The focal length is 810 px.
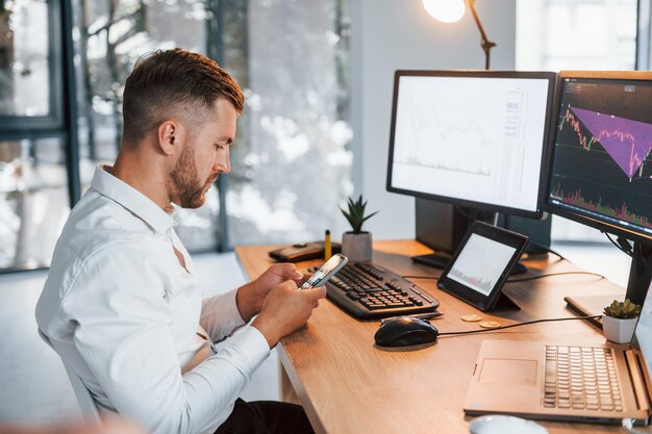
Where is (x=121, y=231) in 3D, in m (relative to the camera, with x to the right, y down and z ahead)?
(-0.33, 0.02, 1.31)

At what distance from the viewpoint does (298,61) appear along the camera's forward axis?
5.00 meters

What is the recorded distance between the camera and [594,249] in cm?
517

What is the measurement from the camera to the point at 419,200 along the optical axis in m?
2.38

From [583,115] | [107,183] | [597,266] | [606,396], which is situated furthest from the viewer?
[597,266]

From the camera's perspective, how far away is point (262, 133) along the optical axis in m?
5.04

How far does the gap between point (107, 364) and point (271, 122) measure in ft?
12.9

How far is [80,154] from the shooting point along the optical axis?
4.79 metres

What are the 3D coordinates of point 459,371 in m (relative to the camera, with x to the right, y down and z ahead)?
(0.22, 0.25, 1.33)

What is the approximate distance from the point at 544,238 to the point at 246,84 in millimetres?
3048

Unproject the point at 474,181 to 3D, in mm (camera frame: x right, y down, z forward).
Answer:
(370, -88, 2018)

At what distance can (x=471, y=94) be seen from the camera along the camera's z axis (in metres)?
2.01

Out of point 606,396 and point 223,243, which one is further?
point 223,243

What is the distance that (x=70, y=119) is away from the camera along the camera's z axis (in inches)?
185

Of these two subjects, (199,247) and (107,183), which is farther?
(199,247)

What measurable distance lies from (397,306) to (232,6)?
3.57 metres

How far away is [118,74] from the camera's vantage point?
4742 millimetres

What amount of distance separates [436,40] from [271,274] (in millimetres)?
2742

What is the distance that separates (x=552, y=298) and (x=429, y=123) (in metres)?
0.61

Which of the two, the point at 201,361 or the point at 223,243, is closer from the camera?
the point at 201,361

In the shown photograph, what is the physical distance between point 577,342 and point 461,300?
1.12ft

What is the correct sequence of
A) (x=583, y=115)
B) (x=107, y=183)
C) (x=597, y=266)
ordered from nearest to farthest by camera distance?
1. (x=107, y=183)
2. (x=583, y=115)
3. (x=597, y=266)

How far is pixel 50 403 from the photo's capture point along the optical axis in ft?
9.78
